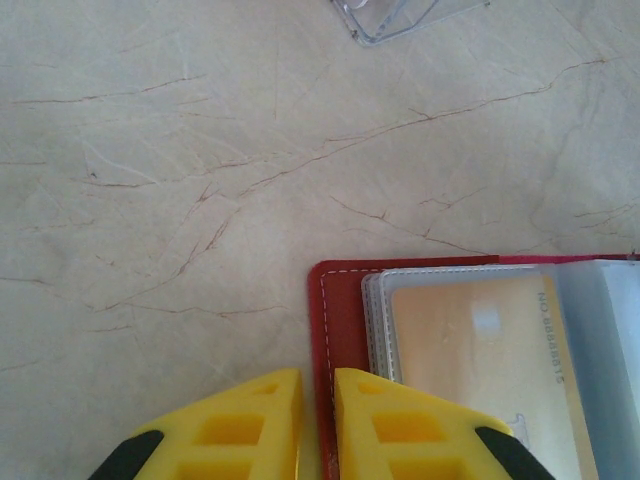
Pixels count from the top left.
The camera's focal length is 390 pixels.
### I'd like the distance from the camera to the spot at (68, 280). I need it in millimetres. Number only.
85

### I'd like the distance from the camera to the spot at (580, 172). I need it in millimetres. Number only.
144

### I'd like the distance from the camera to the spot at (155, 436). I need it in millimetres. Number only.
62

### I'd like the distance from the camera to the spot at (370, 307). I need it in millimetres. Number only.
101

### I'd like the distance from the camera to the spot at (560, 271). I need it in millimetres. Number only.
125

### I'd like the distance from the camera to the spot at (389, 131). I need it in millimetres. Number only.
121

